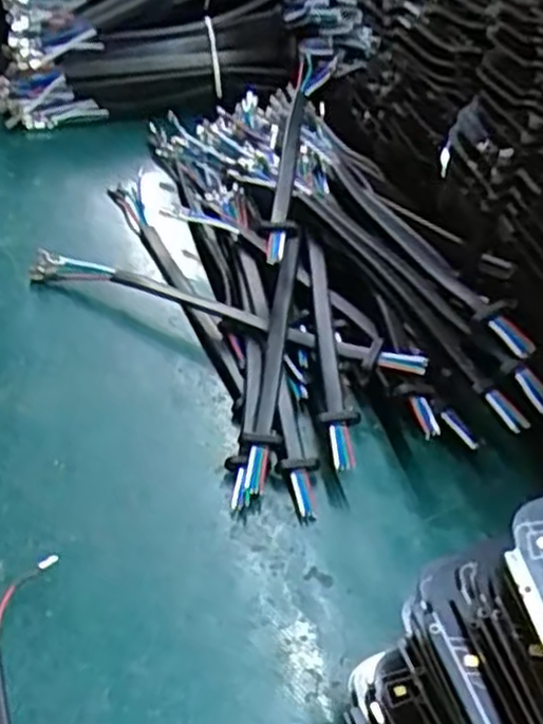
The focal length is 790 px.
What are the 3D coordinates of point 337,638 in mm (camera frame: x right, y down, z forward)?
(27, 110, 302)

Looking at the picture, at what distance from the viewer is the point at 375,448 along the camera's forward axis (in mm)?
375

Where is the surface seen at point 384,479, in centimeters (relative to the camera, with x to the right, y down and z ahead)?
(5.2, 5.4, 36.1)

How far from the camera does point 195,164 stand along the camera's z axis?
0.501m

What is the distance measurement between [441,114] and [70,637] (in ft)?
1.134

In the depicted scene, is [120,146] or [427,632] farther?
[120,146]

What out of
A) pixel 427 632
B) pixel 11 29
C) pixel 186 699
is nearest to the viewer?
pixel 427 632

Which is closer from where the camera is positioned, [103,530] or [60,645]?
[60,645]

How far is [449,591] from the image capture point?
0.754ft

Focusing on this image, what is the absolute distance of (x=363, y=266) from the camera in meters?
0.405

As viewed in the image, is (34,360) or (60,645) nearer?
(60,645)

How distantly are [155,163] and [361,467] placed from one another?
253mm

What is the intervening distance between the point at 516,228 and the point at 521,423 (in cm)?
8.9

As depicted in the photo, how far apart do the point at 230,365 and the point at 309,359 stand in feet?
0.130

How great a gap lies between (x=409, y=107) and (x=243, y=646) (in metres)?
0.332

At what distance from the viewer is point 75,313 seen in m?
0.430

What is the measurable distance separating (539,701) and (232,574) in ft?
0.511

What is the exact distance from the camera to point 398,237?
416mm

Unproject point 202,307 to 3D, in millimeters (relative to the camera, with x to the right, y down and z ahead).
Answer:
(-36, -27, 412)

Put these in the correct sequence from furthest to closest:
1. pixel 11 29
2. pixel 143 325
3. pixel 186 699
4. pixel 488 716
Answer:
pixel 11 29 → pixel 143 325 → pixel 186 699 → pixel 488 716

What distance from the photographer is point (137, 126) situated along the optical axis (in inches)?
20.88

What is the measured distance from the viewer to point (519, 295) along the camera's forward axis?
1.217 ft

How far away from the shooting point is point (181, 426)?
379mm
